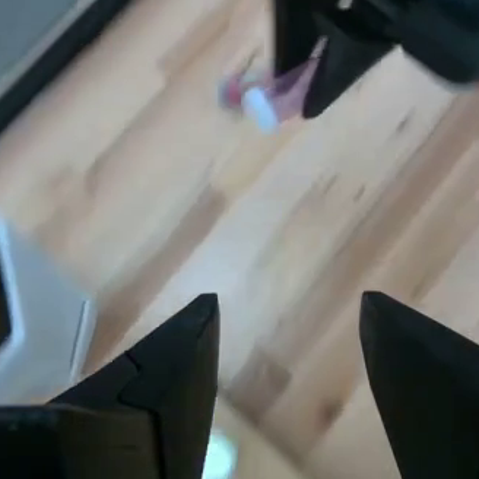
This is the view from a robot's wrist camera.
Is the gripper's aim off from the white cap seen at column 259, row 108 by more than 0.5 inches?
yes
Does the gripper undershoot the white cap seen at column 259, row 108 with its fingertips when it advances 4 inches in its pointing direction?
yes
